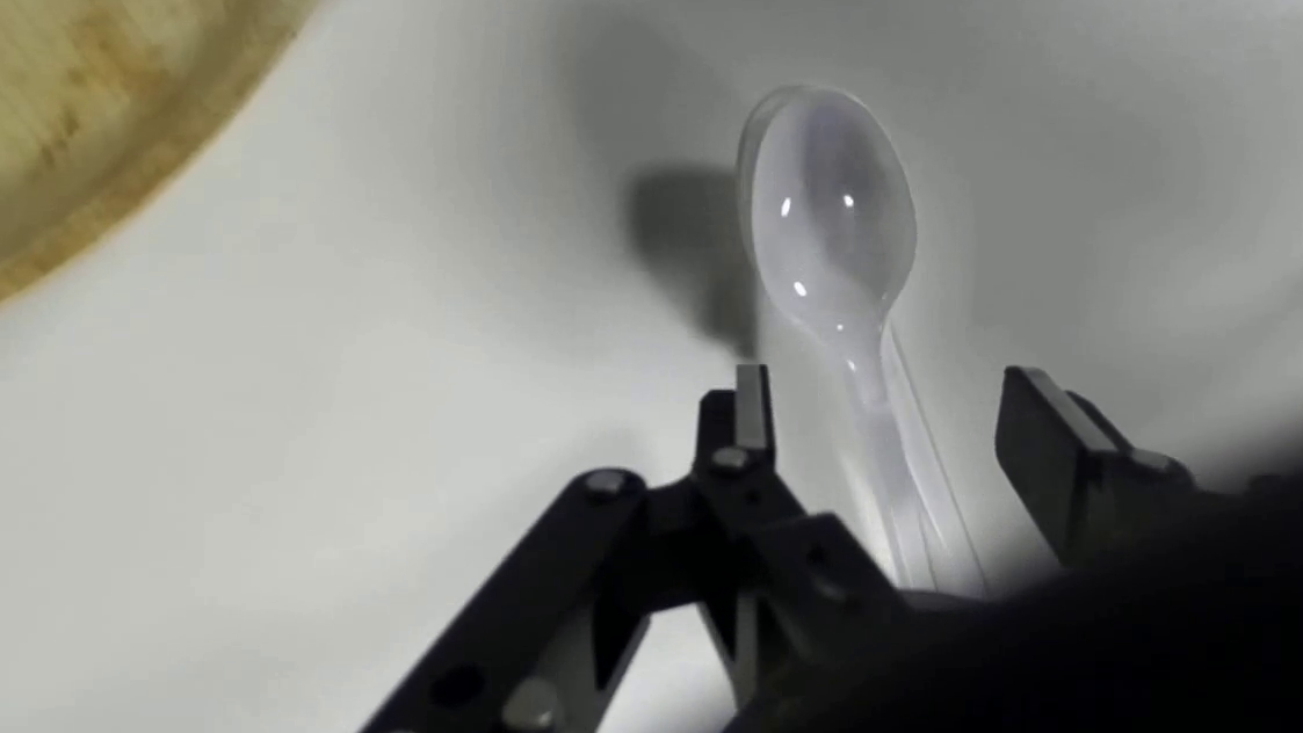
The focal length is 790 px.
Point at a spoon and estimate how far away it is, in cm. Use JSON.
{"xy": [827, 203], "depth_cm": 18.2}
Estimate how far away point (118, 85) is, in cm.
15.5
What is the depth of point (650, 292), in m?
0.18
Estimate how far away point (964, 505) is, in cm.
19.9
